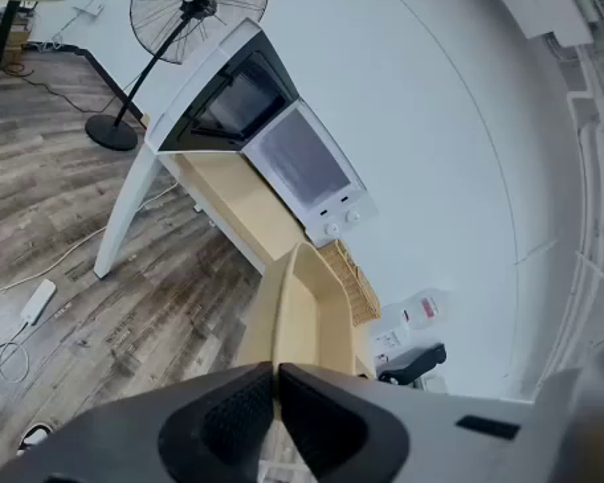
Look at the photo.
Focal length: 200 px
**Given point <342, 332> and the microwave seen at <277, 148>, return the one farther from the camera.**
microwave seen at <277, 148>

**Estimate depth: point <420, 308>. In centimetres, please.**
169.9

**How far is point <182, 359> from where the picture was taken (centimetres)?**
76.3

